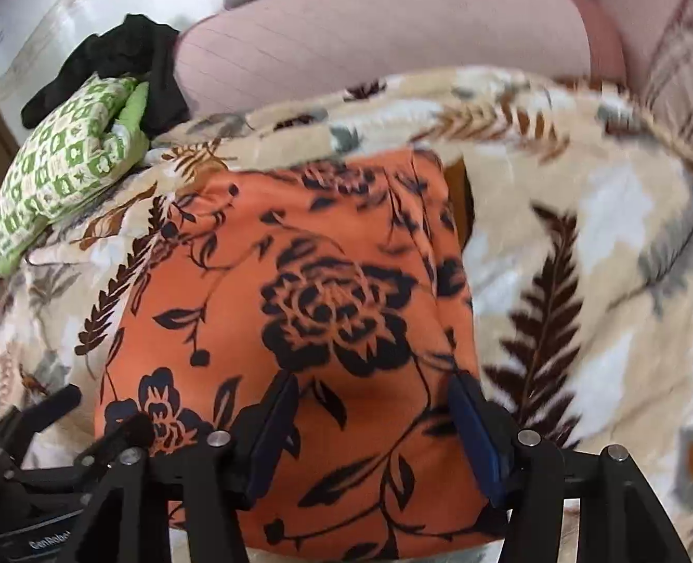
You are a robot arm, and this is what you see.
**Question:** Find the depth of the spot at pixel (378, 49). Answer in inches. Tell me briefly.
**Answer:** The spot at pixel (378, 49) lies at roughly 13.1in from the camera.

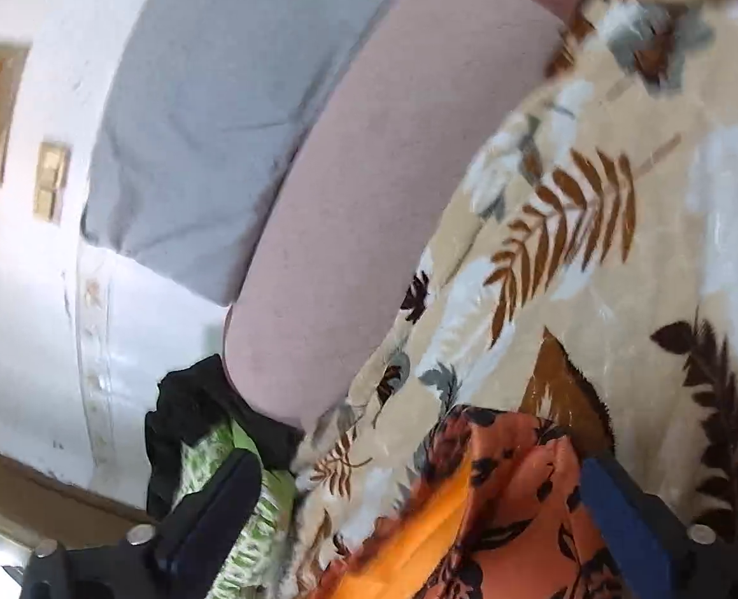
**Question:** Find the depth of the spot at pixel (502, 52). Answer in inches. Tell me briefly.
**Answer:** The spot at pixel (502, 52) lies at roughly 11.9in from the camera.

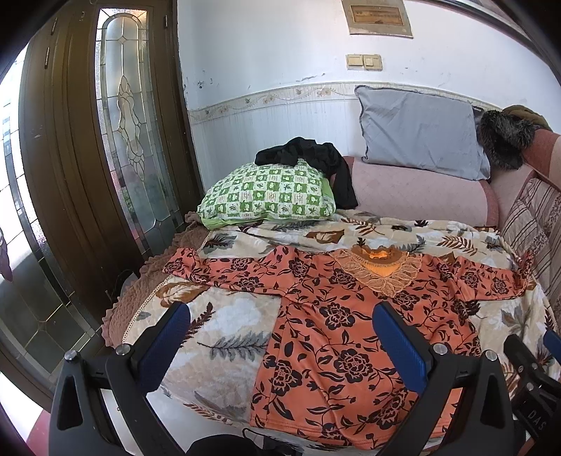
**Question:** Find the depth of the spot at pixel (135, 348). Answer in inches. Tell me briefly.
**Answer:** The spot at pixel (135, 348) lies at roughly 2.6in from the camera.

